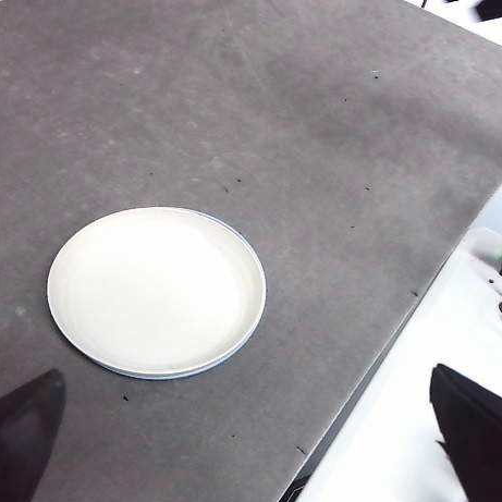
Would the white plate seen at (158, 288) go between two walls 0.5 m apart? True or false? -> true
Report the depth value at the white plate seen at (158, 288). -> Maybe 19.8 in.
